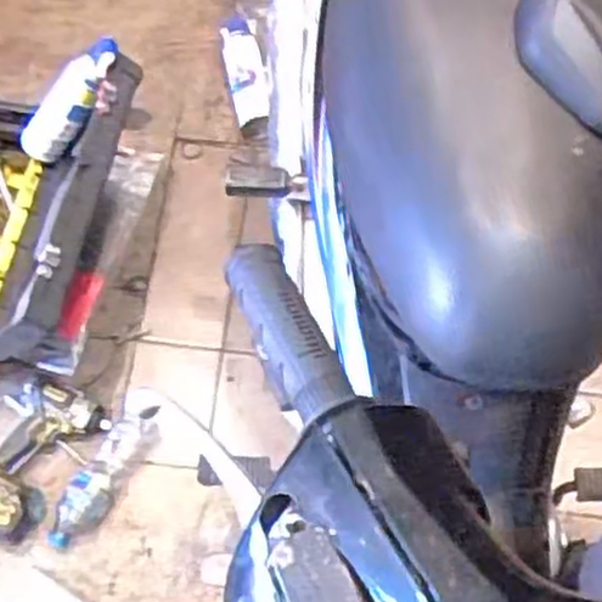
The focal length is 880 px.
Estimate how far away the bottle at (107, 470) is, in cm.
139.1
